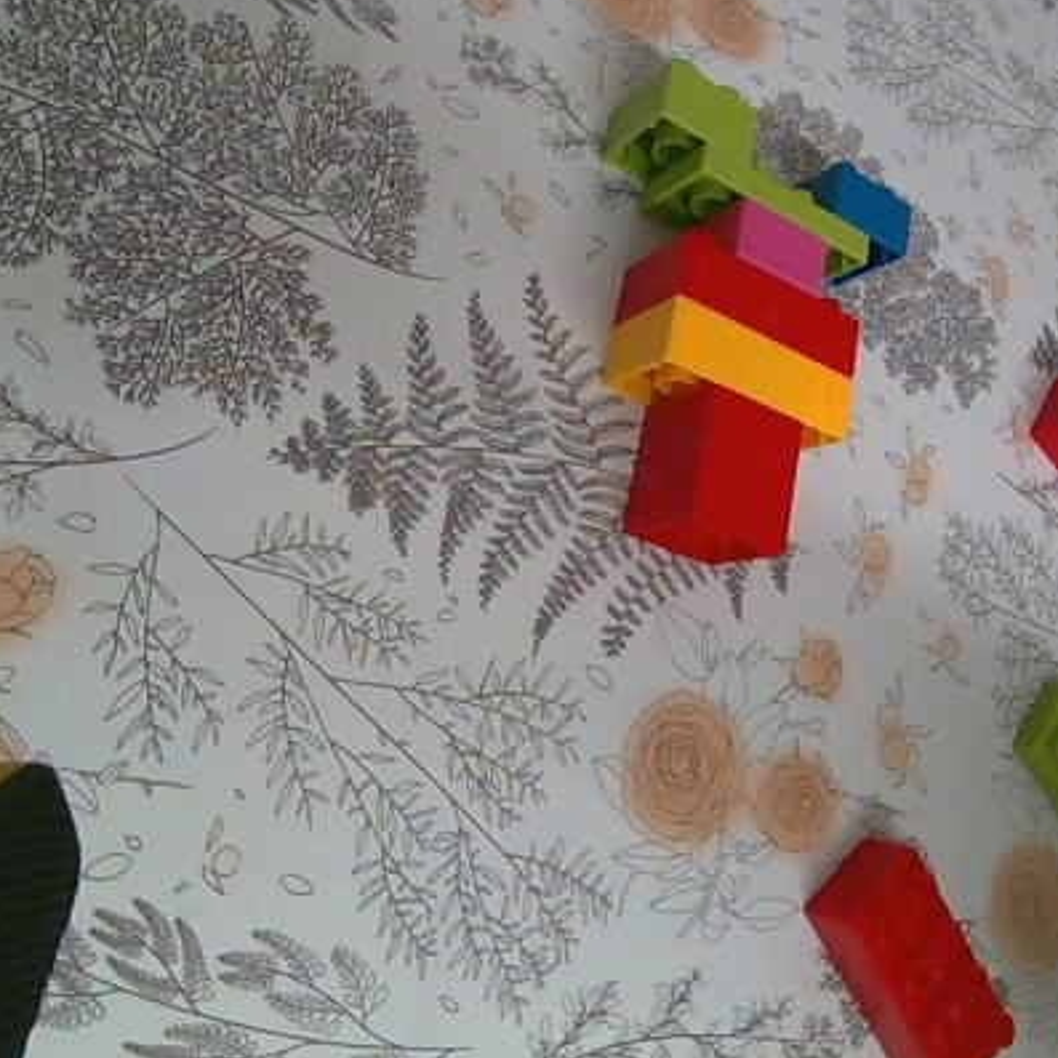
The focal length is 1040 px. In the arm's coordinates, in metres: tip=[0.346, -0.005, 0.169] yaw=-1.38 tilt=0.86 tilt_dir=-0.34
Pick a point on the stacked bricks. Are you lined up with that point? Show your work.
Stacked bricks: at (736, 361)
Where the gripper would land if it went straight down: (207, 754)
Offset right in the image: about 0.124 m
Offset up in the image: about 0.097 m
Image right, in the arm's axes = (cos(yaw), sin(yaw)) = (cos(-1.38), sin(-1.38)) = (0.190, -0.982)
Image up, in the arm's axes = (-sin(yaw), cos(yaw)) = (0.982, 0.190)
Move = offset right * image right + offset up * image up = 0.124 * (0.190, -0.982) + 0.097 * (0.982, 0.190) = (0.119, -0.103) m
Target = tip + move = (0.346, -0.005) + (0.119, -0.103) = (0.465, -0.108) m
Length of the move = sqrt(0.119^2 + (-0.103)^2) = 0.157 m
Lined up (within 0.02 m)? 0.157 >= 0.02, so no
